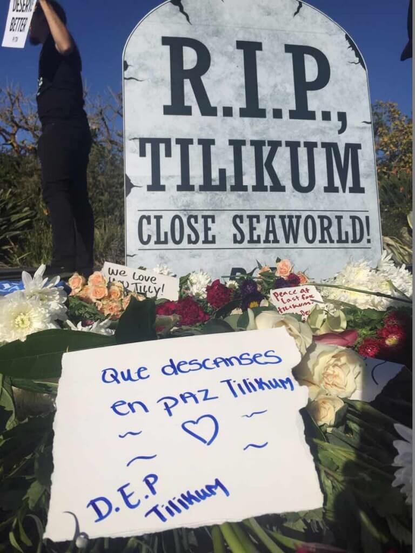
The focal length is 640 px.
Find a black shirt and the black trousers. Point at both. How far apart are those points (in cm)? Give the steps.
Black shirt: at (60, 85), depth ~ 407.3 cm
Black trousers: at (67, 193), depth ~ 410.6 cm
Gap across the image ~ 68.7 cm
Depth gap = 410.6 - 407.3 = 3.3 cm
Straight-line distance = sqrt(gap across the image**2 + depth gap**2) = sqrt(68.7**2 + 3.3**2) = 68.8 cm
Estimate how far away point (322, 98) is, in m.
4.268
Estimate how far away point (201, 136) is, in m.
4.102
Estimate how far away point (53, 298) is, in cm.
215.2
